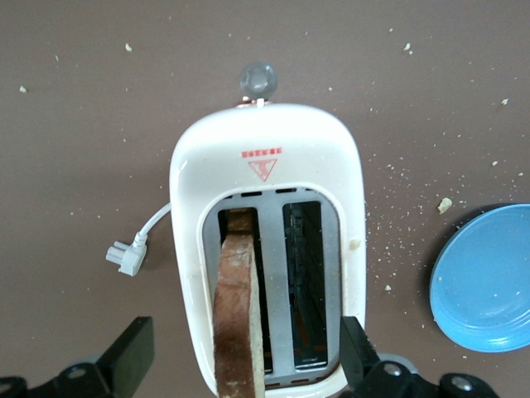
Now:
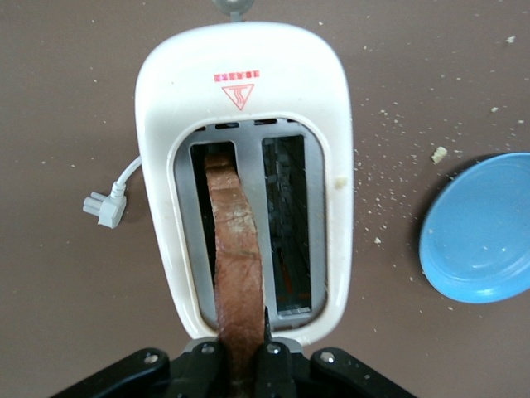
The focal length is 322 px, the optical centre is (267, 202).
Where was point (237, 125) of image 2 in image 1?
[260, 193]
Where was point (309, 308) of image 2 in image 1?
[325, 362]
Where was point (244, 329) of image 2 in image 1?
moved
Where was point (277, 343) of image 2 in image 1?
on the gripper
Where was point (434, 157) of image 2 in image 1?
[440, 207]
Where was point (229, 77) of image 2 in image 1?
[255, 153]
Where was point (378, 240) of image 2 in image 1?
[388, 288]
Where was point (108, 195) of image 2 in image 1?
[130, 244]
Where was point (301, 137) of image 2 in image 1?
[318, 203]
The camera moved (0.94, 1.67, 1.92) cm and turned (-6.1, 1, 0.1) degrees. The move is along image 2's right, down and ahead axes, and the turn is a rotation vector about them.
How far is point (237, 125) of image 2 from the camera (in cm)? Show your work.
Same point in image 1: (260, 193)
Lens distortion: small
With the camera's turn undone = (260, 193) rotated by (6.1, -1, -0.1) degrees = (254, 158)
Shift in y = 158 - 125 = 33 px
Pixels from centre = 158 - 202 = -44 px
Depth = (focal length * move down - pixels from centre * move ahead) / shift = (322 * 1.67 - (-44) * 1.92) / 33 = (537.74 - (-84.48)) / 33 = 622.22 / 33 = 18.9 cm
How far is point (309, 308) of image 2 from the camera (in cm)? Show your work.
Same point in image 1: (325, 362)
Lens distortion: small
With the camera's turn undone = (325, 362) rotated by (6.1, -1, -0.1) degrees = (317, 321)
Shift in y = 321 - 308 = 13 px
Pixels from centre = 321 - 202 = 119 px
Depth = (focal length * move down - pixels from centre * move ahead) / shift = (322 * 1.67 - 119 * 1.92) / 13 = (537.74 - 228.48) / 13 = 309.26 / 13 = 23.8 cm
